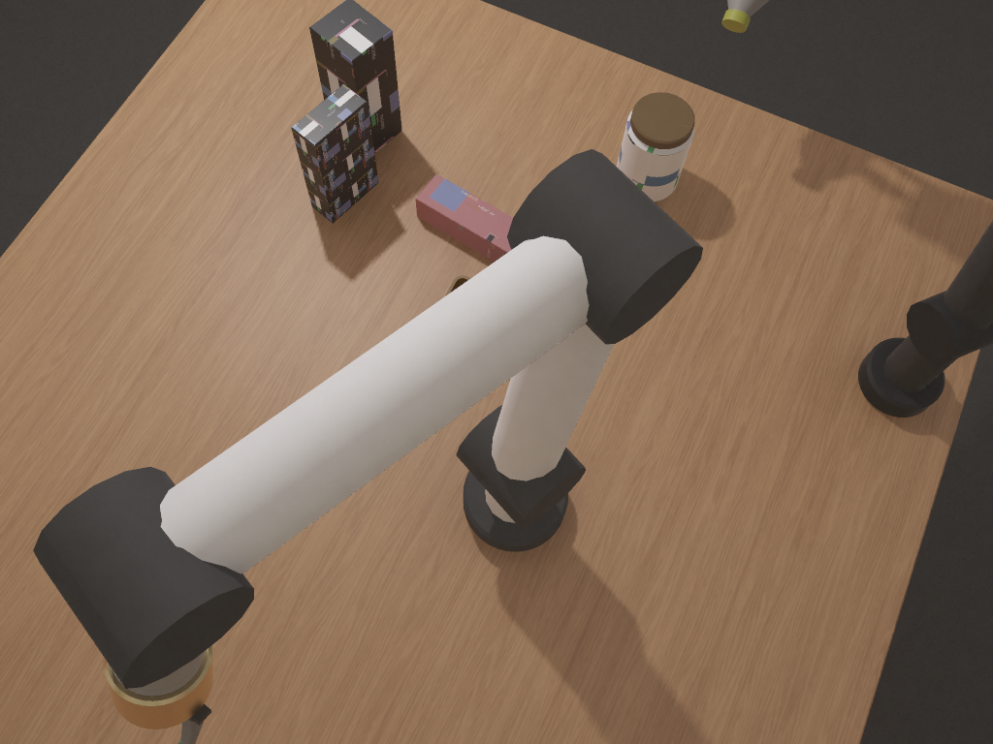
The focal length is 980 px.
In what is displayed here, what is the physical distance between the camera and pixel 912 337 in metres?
1.060

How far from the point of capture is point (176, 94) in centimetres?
133.3

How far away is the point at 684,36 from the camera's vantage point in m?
2.314

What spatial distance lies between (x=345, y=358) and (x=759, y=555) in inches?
21.09

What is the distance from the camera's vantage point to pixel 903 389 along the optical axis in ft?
3.760

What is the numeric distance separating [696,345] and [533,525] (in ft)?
1.040

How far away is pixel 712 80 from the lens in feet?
7.425

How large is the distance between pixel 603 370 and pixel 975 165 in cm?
145.1

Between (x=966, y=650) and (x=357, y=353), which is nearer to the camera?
(x=357, y=353)

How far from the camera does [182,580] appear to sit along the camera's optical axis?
0.556 meters

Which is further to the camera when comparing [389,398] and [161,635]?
[389,398]

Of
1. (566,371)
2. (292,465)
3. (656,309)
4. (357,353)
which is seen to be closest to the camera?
(292,465)

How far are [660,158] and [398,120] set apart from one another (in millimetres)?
354

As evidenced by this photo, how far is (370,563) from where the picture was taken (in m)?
1.086

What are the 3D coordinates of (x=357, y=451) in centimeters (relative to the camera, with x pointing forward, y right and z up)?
(59.2, -8.4, -4.9)

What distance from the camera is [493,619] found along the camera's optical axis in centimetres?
106.5

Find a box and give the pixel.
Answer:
[336, 152]

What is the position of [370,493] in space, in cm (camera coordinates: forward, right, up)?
(111.8, -14.4, -13.9)
